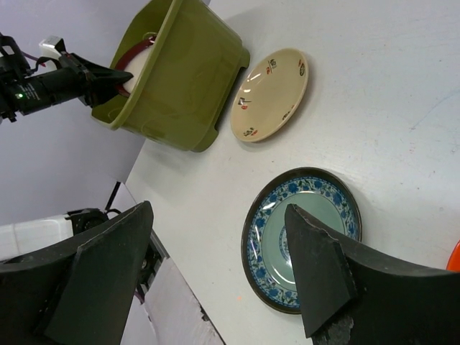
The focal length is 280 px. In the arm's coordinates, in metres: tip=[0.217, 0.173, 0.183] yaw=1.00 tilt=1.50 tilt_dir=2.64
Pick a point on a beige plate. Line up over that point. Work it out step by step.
Beige plate: at (269, 94)
Spot straight below the gripper: (366, 267)
Error right in the picture ≈ -0.073 m
Error up in the picture ≈ 0.276 m
Picture right, in the arm's axes = (cos(yaw), sin(yaw)) = (cos(1.00), sin(1.00)) = (0.540, 0.841)
Picture up, in the arm's axes = (-sin(yaw), cos(yaw)) = (-0.841, 0.540)
Move = error right * picture right + error up * picture up = -0.073 * (0.540, 0.841) + 0.276 * (-0.841, 0.540) = (-0.272, 0.088) m
Goal = tip + move = (0.217, 0.173) + (-0.272, 0.088) = (-0.055, 0.261) m
Length of the move = sqrt((-0.272)^2 + 0.088^2) = 0.286 m
Lined up already (within 0.02 m)? 0.286 >= 0.02, so no
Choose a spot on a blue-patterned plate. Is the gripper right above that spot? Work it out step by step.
Blue-patterned plate: at (274, 238)
Spot straight below the gripper: (366, 267)
Error right in the picture ≈ -0.094 m
Error up in the picture ≈ 0.052 m
Picture right, in the arm's axes = (cos(yaw), sin(yaw)) = (cos(1.00), sin(1.00)) = (0.540, 0.841)
Picture up, in the arm's axes = (-sin(yaw), cos(yaw)) = (-0.841, 0.540)
Move = error right * picture right + error up * picture up = -0.094 * (0.540, 0.841) + 0.052 * (-0.841, 0.540) = (-0.094, -0.051) m
Goal = tip + move = (0.217, 0.173) + (-0.094, -0.051) = (0.123, 0.122) m
Length of the move = sqrt((-0.094)^2 + (-0.051)^2) = 0.107 m
Lined up (within 0.02 m)? 0.107 >= 0.02, so no
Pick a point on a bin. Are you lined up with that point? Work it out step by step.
Bin: at (180, 80)
Spot straight below the gripper: (366, 267)
Error right in the picture ≈ -0.159 m
Error up in the picture ≈ 0.300 m
Picture right, in the arm's axes = (cos(yaw), sin(yaw)) = (cos(1.00), sin(1.00)) = (0.540, 0.841)
Picture up, in the arm's axes = (-sin(yaw), cos(yaw)) = (-0.841, 0.540)
Move = error right * picture right + error up * picture up = -0.159 * (0.540, 0.841) + 0.300 * (-0.841, 0.540) = (-0.338, 0.028) m
Goal = tip + move = (0.217, 0.173) + (-0.338, 0.028) = (-0.121, 0.201) m
Length of the move = sqrt((-0.338)^2 + 0.028^2) = 0.339 m
Lined up (within 0.02 m)? 0.339 >= 0.02, so no
